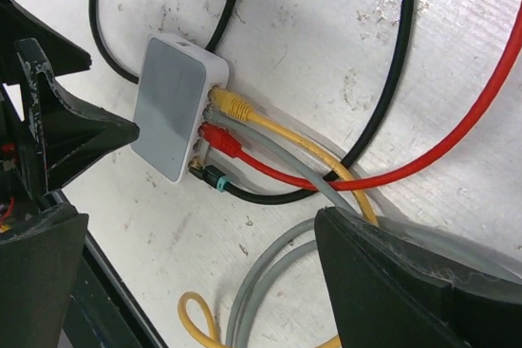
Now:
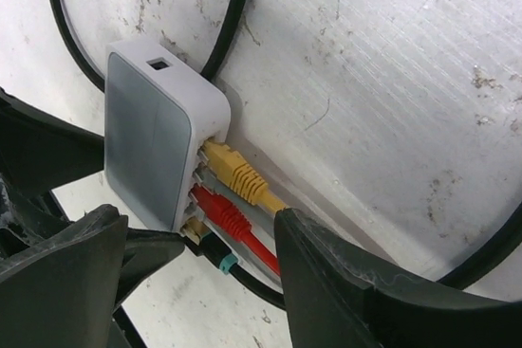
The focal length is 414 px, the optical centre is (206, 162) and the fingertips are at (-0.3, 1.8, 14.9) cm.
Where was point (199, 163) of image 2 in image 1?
[207, 104]
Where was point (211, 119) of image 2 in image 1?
[217, 71]
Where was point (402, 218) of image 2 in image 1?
[331, 106]
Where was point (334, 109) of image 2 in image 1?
[290, 51]
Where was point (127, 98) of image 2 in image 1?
[160, 68]
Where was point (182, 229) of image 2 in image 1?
[189, 164]
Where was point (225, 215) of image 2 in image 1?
[223, 139]
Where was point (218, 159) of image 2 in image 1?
[222, 95]
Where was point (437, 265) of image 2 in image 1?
[354, 128]
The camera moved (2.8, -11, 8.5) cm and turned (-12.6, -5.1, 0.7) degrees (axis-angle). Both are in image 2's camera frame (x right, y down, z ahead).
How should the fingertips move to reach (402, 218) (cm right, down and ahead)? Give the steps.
In image 1: (331, 106)
Lens distortion: small
With the camera's turn undone = (331, 106) rotated by (12.6, 5.1, -0.7) degrees = (380, 3)
Shift in y = 3 - 218 = -215 px
Pixels from centre = 3 - 162 = -159 px
Depth = (focal length · move down - pixels from centre · move ahead) / shift = (414 · (-11) - (-159) · 8.5) / (-215) = (-4554 - (-1351.5)) / (-215) = -3202.5 / (-215) = 14.9 cm
Right of the camera = (x - centre x) · depth / focal length = (402 - 206) · 14.9 / 414 = 7.1 cm
Down from the camera = (y - centre y) · depth / focal length = (218 - 162) · 14.9 / 414 = 2.0 cm
From the fingertips = (right, down, depth) - fingertips = (7.1, 2.0, 14.9) - (-0.3, 1.8, 14.9) = (7.4, 0.2, 0.0) cm
Between the fingers? no
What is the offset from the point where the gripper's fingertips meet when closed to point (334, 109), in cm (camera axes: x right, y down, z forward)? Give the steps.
In image 1: (290, 51)
Lens distortion: small
With the camera's turn undone = (290, 51) rotated by (12.6, 5.1, -0.7) degrees = (337, -60)
Shift in y = -60 - 109 = -169 px
Pixels from centre = -60 - 162 = -222 px
Depth = (focal length · move down - pixels from centre · move ahead) / shift = (414 · (-11) - (-222) · 8.5) / (-169) = (-4554 - (-1887)) / (-169) = -2667 / (-169) = 15.8 cm
Right of the camera = (x - centre x) · depth / focal length = (334 - 206) · 15.8 / 414 = 4.9 cm
Down from the camera = (y - centre y) · depth / focal length = (109 - 162) · 15.8 / 414 = -2.0 cm
From the fingertips = (right, down, depth) - fingertips = (4.9, -2.0, 15.8) - (-0.3, 1.8, 14.9) = (5.2, -3.8, 0.9) cm
Between the fingers? no
